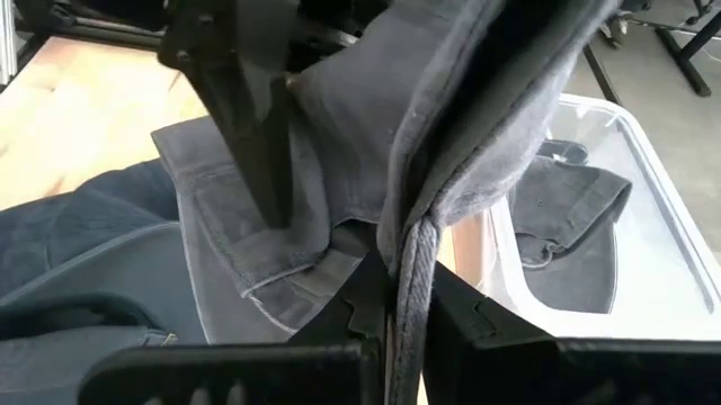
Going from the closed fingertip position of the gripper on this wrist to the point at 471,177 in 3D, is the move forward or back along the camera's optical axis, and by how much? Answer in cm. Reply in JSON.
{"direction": "back", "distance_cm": 3.2}

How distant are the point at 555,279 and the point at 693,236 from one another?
12.7cm

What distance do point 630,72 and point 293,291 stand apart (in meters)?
3.25

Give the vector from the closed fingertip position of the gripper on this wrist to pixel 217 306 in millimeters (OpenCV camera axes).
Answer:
(-74, 27, 51)

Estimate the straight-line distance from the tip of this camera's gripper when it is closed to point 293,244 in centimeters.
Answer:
5.5

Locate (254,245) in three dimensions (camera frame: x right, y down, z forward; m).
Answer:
(-0.046, 0.017, 0.152)

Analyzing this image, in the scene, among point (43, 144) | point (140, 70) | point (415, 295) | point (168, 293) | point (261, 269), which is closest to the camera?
point (415, 295)

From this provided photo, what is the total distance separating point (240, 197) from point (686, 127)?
3.05 m

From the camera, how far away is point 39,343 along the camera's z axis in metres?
0.21

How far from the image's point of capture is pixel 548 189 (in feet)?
1.45

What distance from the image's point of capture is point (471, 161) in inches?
2.91

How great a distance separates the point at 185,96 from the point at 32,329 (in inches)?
14.37

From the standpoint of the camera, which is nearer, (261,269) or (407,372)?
(407,372)

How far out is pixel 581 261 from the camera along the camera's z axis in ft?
1.31

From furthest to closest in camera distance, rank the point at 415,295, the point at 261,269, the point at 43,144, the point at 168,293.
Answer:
the point at 43,144, the point at 168,293, the point at 261,269, the point at 415,295

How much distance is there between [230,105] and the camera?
0.12m

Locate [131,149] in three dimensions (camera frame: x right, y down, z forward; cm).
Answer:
(-28.6, -6.8, 44.6)

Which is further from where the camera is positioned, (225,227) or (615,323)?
(615,323)

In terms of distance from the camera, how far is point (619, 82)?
2459mm

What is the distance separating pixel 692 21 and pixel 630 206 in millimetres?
3576

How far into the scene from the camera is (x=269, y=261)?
0.15 m

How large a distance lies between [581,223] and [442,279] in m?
0.39

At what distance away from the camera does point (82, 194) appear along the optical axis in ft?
1.11

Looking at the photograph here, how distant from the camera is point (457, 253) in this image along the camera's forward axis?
16.93 inches

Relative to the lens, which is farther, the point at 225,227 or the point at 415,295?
the point at 225,227

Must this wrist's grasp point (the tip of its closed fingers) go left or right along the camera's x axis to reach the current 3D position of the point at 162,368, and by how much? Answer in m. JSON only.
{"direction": "left", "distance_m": 0.030}

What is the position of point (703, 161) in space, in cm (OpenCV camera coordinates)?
(201.5, -25.2, 214.4)
